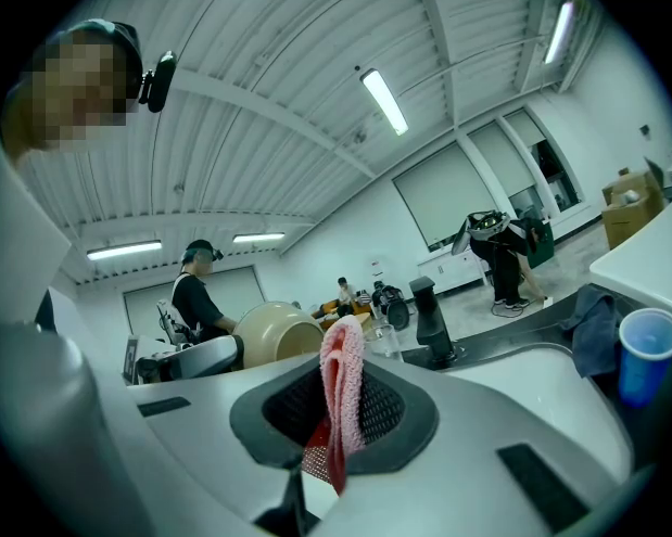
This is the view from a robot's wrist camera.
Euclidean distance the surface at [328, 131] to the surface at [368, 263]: 2.71 m.
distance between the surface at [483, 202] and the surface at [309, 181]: 3.31 m.
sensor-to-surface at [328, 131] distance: 1.86 m.
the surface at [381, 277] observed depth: 3.63 m.
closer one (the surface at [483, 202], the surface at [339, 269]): The surface at [483, 202].
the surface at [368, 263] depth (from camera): 3.76 m.
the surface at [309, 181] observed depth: 2.82 m.
